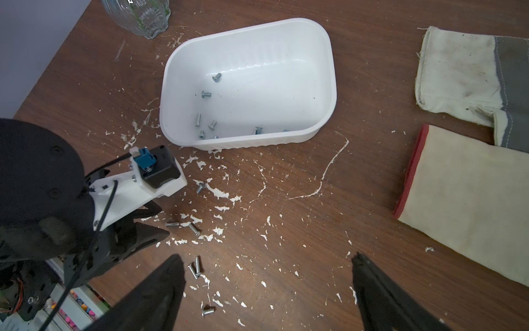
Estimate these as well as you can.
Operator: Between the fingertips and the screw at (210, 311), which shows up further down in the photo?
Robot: The screw at (210, 311)
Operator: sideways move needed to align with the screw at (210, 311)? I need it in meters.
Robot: 0.08 meters to the left
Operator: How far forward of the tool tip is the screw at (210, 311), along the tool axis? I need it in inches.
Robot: 3 inches
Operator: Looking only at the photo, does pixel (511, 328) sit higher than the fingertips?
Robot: No
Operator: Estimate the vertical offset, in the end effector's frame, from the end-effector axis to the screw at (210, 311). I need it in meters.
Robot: 0.20 meters down
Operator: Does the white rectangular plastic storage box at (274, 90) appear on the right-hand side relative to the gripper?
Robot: Yes
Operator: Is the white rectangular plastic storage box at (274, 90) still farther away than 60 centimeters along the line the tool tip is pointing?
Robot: No
